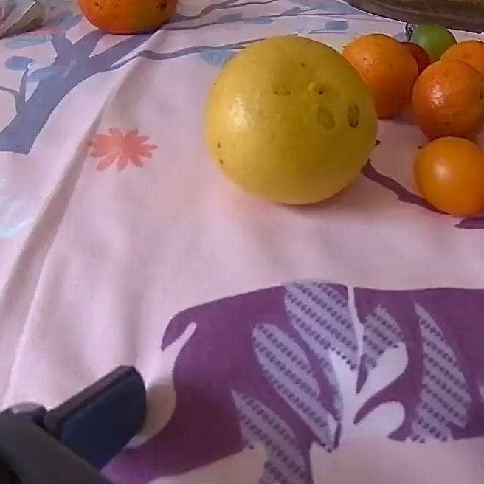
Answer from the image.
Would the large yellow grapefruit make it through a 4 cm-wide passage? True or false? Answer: false
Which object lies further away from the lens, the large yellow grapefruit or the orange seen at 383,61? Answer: the orange
